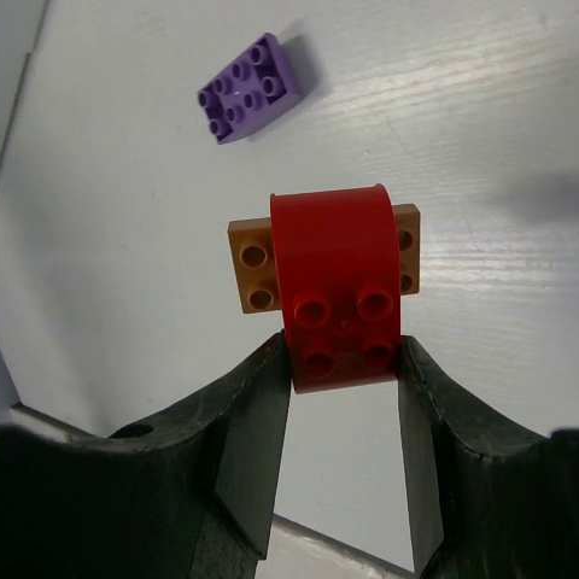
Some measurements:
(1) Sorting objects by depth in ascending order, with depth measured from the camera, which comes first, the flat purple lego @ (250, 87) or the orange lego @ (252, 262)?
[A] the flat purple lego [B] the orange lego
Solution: B
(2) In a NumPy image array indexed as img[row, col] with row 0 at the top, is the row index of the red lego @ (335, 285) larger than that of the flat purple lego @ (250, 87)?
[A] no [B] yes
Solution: B
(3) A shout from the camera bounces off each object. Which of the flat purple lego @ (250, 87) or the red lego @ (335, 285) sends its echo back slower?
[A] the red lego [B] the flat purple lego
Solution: B
